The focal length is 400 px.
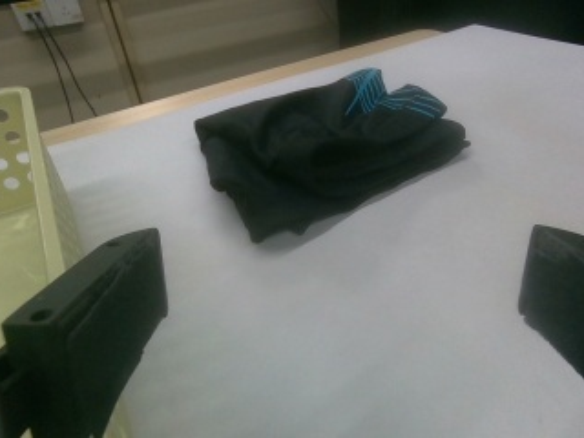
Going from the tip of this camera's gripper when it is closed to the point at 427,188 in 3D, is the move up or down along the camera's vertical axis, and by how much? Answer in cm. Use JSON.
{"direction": "up", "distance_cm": 2.9}

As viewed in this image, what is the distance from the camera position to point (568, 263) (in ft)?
0.249

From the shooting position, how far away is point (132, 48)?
4.515 feet

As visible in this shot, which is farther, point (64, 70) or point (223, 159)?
point (64, 70)

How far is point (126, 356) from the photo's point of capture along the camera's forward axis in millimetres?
78

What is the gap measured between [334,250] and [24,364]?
0.637ft

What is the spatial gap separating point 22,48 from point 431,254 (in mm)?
1384

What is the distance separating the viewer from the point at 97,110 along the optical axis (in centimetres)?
136.8

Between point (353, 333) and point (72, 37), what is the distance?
1.415 meters

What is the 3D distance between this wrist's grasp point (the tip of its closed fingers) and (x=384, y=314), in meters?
0.105

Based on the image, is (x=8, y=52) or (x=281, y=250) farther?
(x=8, y=52)

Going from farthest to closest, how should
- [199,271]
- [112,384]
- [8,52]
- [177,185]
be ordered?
[8,52] → [177,185] → [199,271] → [112,384]

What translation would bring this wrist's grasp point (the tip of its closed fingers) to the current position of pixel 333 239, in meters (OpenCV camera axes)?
(0.013, 0.006, 0.138)

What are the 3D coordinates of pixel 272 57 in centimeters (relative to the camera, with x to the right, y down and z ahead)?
(-8.0, -68.4, 168.0)

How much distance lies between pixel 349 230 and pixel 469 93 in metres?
0.259

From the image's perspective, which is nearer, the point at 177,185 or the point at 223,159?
the point at 223,159

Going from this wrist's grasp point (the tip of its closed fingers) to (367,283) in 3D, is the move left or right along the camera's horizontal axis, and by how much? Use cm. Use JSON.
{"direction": "right", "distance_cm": 2.9}

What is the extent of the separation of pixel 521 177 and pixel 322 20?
1.663m

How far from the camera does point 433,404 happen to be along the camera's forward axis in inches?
6.48

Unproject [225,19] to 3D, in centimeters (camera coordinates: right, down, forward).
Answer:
(-25.1, -75.7, 150.2)

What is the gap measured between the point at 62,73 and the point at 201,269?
131.3cm

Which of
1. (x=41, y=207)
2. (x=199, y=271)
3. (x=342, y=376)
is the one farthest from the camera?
(x=199, y=271)

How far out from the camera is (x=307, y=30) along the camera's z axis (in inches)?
67.20

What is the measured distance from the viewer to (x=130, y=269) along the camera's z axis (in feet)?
0.264

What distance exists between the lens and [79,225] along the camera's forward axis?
28.3 cm

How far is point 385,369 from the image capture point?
179 millimetres

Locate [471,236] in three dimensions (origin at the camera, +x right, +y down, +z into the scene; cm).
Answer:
(11.2, 1.1, 24.3)
